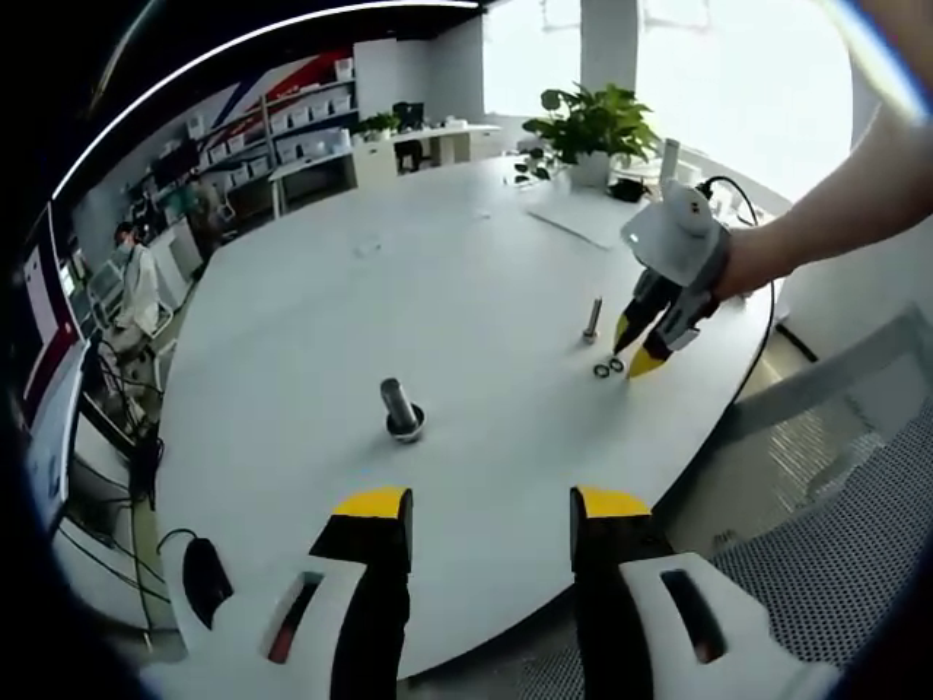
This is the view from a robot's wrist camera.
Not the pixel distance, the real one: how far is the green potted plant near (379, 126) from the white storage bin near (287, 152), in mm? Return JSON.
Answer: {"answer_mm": 2439}
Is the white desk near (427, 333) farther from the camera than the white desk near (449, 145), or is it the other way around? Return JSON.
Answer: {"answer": "white desk near (449, 145)"}
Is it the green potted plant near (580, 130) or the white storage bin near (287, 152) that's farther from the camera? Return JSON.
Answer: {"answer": "white storage bin"}
